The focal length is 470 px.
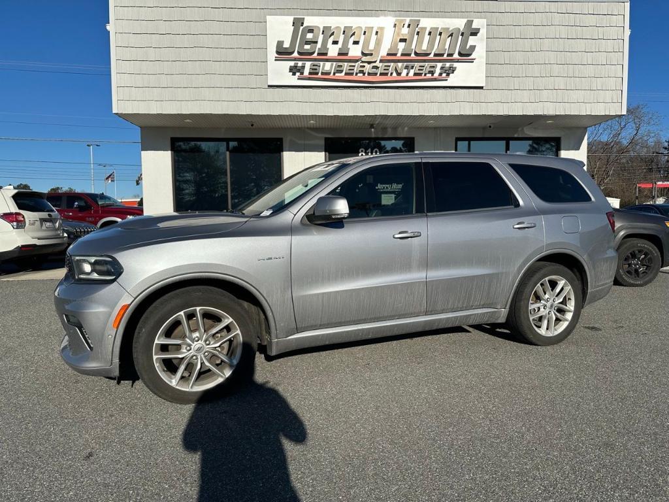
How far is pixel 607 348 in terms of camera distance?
4445 millimetres

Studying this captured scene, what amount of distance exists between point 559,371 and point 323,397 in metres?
1.98

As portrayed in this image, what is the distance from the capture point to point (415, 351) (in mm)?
4359

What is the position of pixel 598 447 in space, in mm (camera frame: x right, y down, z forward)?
(1519, 1129, 2697)

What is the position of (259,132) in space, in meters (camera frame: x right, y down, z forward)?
(-2.00, -3.17, 12.52)

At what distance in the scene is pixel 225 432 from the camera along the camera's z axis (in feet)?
9.60

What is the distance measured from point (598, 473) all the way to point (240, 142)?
11.7 meters

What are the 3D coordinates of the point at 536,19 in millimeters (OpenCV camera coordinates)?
(4626, -5284, 10734)

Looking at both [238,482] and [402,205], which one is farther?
[402,205]

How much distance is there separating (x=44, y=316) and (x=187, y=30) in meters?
7.12

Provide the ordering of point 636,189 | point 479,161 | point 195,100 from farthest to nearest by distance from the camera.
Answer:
point 636,189, point 195,100, point 479,161

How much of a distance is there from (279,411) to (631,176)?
7531cm

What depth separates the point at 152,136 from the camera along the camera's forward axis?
12203 mm

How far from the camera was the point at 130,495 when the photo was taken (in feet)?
7.62

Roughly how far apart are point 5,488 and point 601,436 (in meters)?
3.29

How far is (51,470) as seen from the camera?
253 centimetres

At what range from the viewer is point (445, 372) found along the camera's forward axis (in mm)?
3855

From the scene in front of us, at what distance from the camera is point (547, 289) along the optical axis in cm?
437

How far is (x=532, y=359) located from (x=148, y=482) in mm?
3202

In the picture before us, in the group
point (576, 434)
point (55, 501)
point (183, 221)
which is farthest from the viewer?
point (183, 221)

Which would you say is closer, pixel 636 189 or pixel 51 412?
pixel 51 412

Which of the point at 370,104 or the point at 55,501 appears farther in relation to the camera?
the point at 370,104

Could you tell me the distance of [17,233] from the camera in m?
8.97
